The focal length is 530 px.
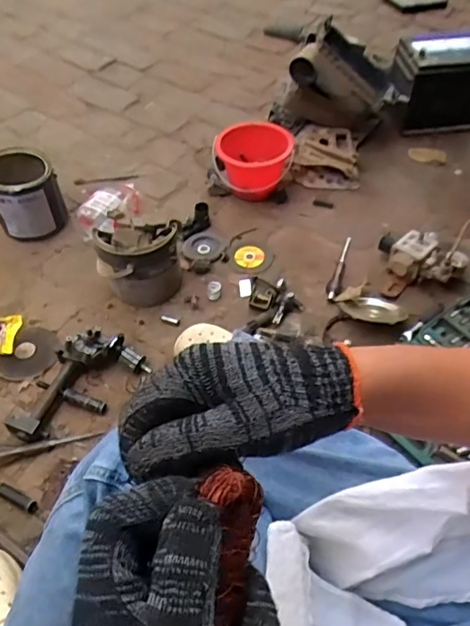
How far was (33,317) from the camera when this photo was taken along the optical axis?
3.453 ft

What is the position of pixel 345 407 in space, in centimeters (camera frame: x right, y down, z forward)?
(5.6, 4.8, 26.8)

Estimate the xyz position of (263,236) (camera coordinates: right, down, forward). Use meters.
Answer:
(0.064, -0.169, 1.173)

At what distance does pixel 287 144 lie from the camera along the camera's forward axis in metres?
1.194

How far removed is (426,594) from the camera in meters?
0.413

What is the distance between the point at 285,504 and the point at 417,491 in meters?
0.109

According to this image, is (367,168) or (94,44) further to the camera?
(94,44)

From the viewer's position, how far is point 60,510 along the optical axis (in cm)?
48.3

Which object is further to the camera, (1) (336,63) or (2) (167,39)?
(2) (167,39)

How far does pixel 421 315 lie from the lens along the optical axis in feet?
3.545

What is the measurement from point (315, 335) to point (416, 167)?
604 millimetres

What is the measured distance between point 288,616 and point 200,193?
1033 millimetres

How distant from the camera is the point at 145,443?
26.1cm

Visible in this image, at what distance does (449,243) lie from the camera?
122.1 cm

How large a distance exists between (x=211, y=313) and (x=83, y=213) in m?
0.342

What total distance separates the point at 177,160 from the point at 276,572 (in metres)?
1.102

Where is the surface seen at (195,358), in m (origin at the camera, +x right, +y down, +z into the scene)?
(-0.021, 0.024, 0.273)

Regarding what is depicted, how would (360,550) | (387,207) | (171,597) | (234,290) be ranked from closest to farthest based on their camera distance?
1. (171,597)
2. (360,550)
3. (234,290)
4. (387,207)

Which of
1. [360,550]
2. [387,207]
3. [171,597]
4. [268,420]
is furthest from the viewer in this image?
[387,207]

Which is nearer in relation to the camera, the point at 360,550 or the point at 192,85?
the point at 360,550

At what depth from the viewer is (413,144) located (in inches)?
55.60

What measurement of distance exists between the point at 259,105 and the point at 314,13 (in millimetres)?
522

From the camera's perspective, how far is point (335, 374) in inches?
10.61
